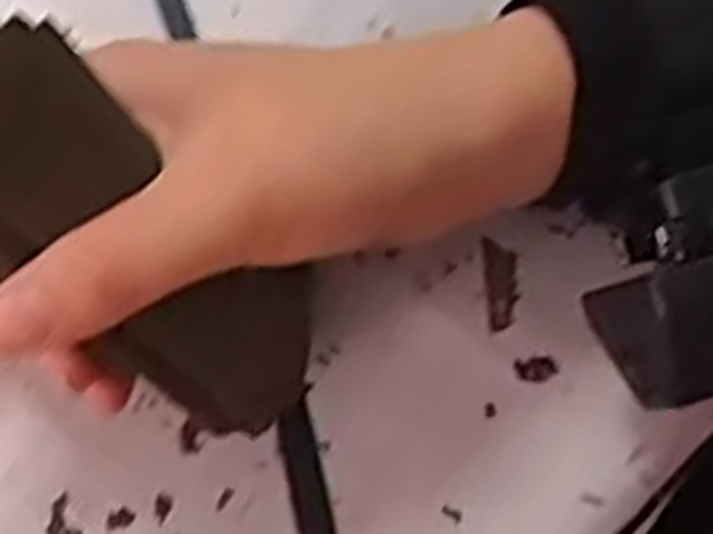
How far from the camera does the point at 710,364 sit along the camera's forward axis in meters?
0.284

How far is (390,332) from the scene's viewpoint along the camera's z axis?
0.333m

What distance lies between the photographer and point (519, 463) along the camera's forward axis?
0.325 metres

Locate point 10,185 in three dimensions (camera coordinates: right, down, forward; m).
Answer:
(-0.069, -0.016, 0.254)

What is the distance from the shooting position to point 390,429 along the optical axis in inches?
12.83

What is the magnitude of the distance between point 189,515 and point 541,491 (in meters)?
0.086

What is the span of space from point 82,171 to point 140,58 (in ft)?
0.123

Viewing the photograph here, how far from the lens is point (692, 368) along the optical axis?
28.3 cm

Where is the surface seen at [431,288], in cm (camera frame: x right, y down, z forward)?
(1.9, 0.6, 33.6)

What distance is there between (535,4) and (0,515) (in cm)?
17.8

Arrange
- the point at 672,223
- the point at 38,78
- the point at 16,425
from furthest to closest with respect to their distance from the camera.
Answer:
the point at 16,425, the point at 672,223, the point at 38,78

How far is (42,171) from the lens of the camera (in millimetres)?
257

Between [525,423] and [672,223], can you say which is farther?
[525,423]

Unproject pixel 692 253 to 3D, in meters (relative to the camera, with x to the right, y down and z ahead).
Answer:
(0.072, -0.003, 0.288)

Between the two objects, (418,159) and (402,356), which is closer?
(418,159)

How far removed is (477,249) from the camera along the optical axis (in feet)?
1.113

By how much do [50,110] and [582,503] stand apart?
16.1 centimetres

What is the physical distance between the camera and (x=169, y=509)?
12.51 inches

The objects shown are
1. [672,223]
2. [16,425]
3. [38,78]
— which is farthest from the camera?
[16,425]

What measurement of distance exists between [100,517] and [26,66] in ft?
0.394

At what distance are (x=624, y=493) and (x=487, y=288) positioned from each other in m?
0.060

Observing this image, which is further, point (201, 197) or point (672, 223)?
point (672, 223)

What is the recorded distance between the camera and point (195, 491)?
0.319 meters
